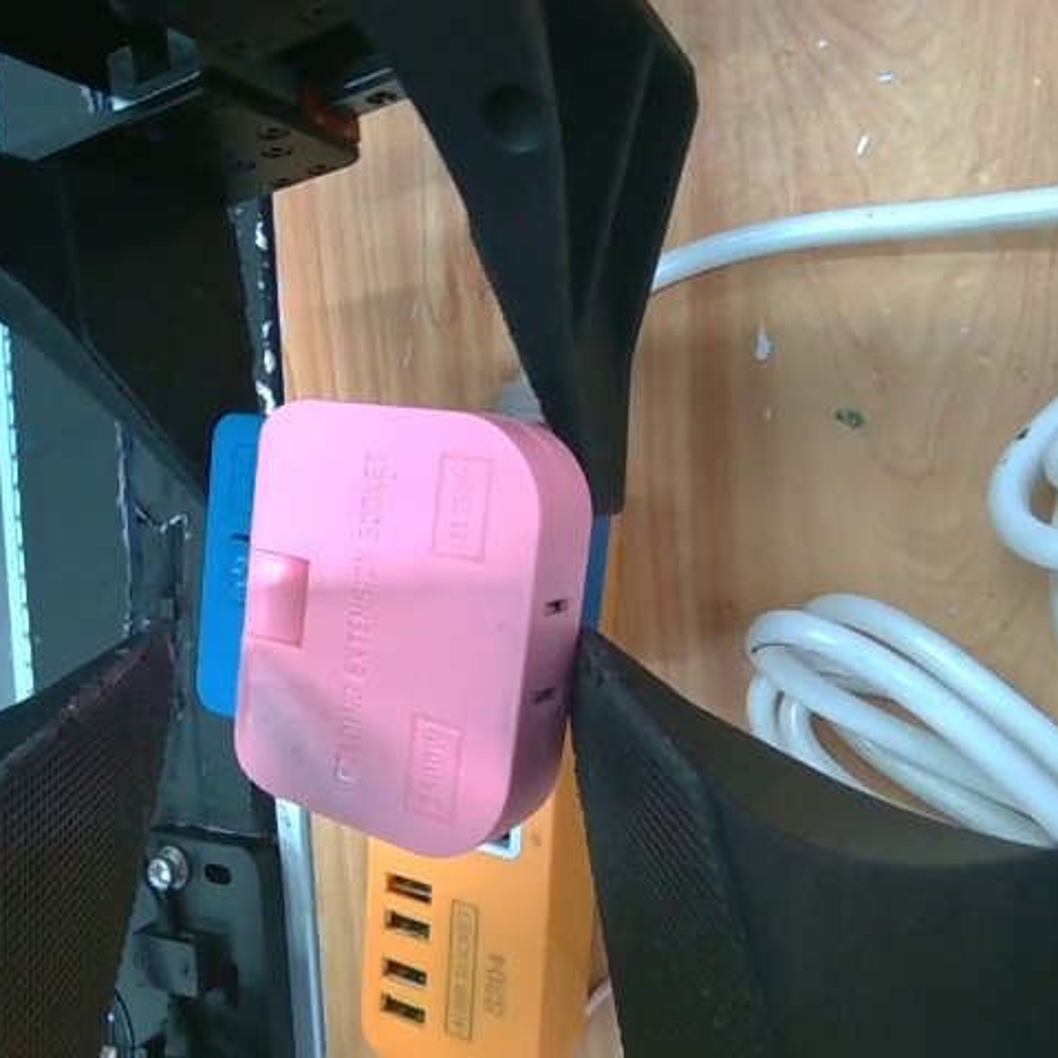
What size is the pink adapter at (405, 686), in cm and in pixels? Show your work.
Real size ≈ 6.4 cm
Endpoints: (391, 843), (432, 411)
Size in the image = sqrt((432 - 391)^2 + (843 - 411)^2) = 434 px
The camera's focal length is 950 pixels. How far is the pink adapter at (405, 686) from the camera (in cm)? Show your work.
Distance from the camera = focal length * real size / size in the image = 950 * 6.4 / 434 = 14.0 cm
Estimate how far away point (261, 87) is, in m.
0.17
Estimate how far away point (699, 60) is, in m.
0.22
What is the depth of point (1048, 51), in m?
0.19
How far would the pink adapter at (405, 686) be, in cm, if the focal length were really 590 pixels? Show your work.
Distance from the camera = focal length * real size / size in the image = 590 * 6.4 / 434 = 8.7 cm
